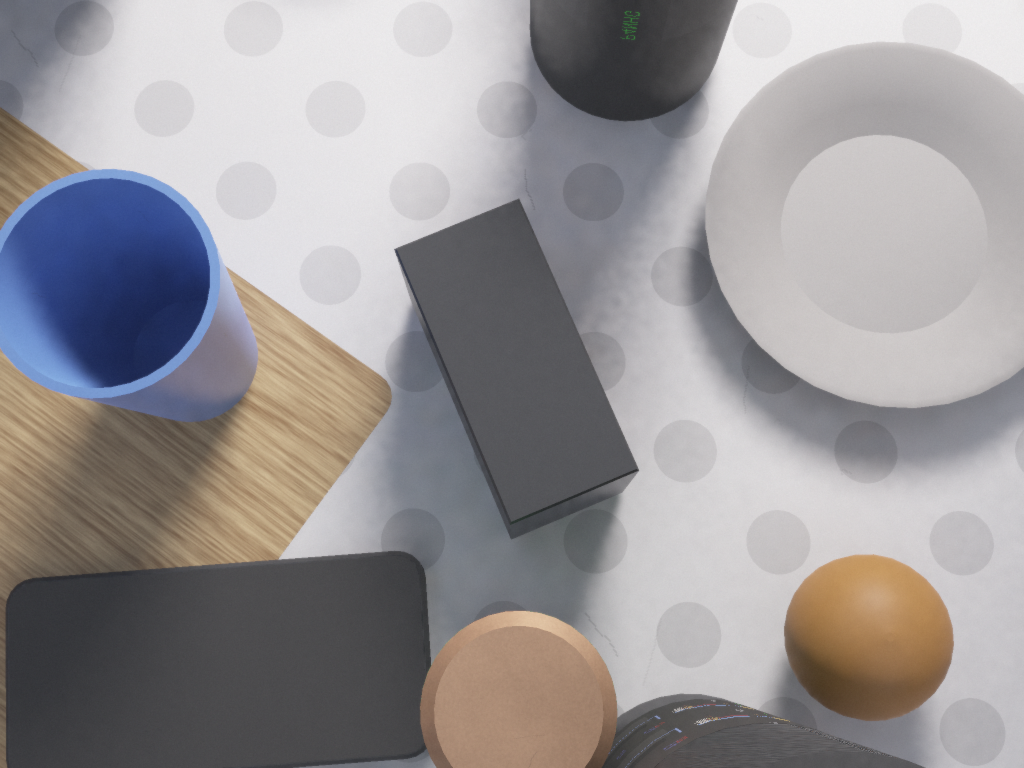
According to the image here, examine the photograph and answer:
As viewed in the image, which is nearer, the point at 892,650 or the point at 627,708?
the point at 892,650

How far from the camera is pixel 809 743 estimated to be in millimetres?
270

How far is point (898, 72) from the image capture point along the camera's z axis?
19.93 inches

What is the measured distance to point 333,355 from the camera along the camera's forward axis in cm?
50.3

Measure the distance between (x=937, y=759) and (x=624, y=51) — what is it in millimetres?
277

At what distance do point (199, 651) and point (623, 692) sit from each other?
0.15 meters

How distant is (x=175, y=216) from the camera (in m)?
0.41

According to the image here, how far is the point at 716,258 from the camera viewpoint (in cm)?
48.8

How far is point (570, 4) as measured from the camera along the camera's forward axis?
438 mm

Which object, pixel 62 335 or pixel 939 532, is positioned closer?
pixel 62 335

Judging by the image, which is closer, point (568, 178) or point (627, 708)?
point (627, 708)

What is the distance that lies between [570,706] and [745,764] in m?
0.09

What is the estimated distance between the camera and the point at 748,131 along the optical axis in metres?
0.50

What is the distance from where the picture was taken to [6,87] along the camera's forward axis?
524 millimetres

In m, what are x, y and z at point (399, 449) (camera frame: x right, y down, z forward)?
(-0.043, 0.025, 0.496)

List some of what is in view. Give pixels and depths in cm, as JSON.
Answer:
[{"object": "box", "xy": [516, 368], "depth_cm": 42.9}, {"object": "can", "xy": [518, 697], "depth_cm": 34.9}]

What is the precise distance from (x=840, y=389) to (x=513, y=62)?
0.18m

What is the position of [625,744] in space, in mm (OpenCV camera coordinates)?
(35, 110, 399)
